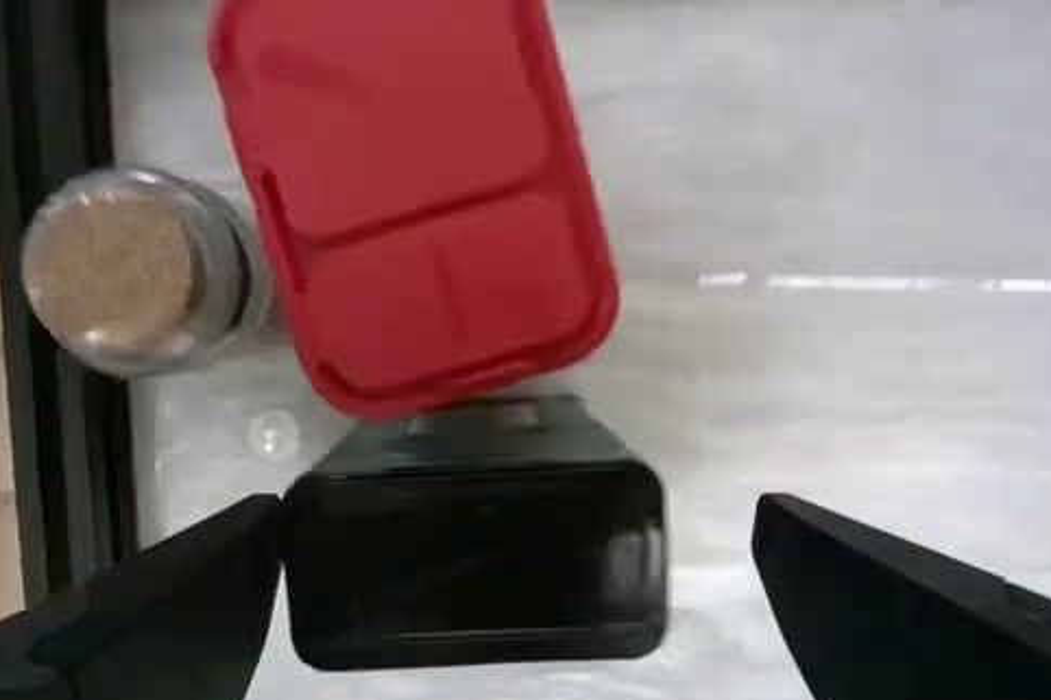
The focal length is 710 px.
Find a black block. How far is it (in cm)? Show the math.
Position in the image: (474, 554)
Opposite edges: (279, 538), (665, 520)
Size in the image = √((665 - 279)² + (538 - 520)²) = 386 px
Real size ≈ 5.6 cm
Distance from the camera = focal length × real size / size in the image = 710 × 5.6 / 386 = 10.3 cm
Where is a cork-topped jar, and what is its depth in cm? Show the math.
Position in the image: (127, 269)
Opposite edges: (109, 168), (177, 372)
Size in the image = √((177 - 109)² + (372 - 168)²) = 215 px
Real size ≈ 4.0 cm
Distance from the camera = focal length × real size / size in the image = 710 × 4.0 / 215 = 13.2 cm
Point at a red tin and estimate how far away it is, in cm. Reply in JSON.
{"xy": [411, 199], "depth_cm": 10.0}
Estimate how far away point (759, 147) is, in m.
0.17
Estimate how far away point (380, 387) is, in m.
0.10
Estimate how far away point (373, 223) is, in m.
0.10
